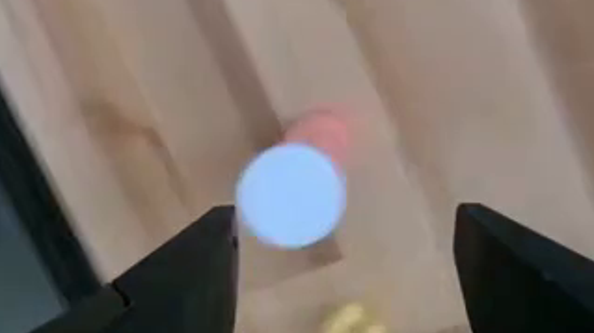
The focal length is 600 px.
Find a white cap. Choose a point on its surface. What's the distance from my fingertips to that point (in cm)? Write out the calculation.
Where the fingertips would meet: at (358, 227), depth ≈ 10.9 cm
White cap: at (293, 181), depth ≈ 15.3 cm
Ahead = object depth - fingertip depth = 15.3 - 10.9 = 4.4 cm
Right of the fingertips ≈ -1.2 cm
Down from the fingertips ≈ -0.4 cm
Distance = √(ahead² + right² + down²) = √(4.4² + (-1.2)² + (-0.4)²) = 4.6 cm
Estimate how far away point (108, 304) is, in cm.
6.9
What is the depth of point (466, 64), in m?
0.194
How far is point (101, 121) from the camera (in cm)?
22.2
